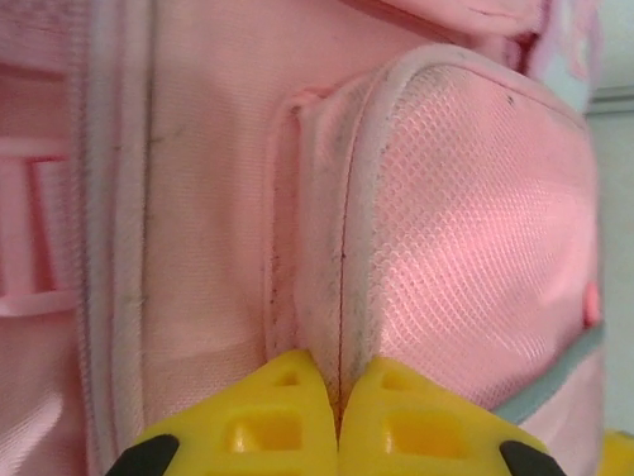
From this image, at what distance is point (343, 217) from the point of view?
8.7 centimetres

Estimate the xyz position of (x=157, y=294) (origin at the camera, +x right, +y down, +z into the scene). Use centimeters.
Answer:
(-3.0, 1.1, 9.5)

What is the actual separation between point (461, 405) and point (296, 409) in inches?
0.94

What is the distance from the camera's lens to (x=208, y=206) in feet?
0.33

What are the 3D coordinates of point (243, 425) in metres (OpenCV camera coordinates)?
(-0.011, 0.027, 0.072)

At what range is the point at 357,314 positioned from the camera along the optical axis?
0.284 ft

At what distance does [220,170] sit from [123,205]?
0.076 feet

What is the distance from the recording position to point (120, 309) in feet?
0.29

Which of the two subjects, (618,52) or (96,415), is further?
(618,52)

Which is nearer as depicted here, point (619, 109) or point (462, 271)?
point (462, 271)

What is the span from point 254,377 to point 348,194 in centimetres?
3.5

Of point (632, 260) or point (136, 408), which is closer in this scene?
point (136, 408)

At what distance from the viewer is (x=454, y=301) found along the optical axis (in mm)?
107

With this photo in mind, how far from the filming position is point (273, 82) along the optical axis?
4.42 inches

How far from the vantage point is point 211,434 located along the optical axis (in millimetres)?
66

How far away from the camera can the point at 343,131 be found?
0.09m

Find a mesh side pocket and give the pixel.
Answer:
(461,220)

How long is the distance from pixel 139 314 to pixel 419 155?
6.0 centimetres
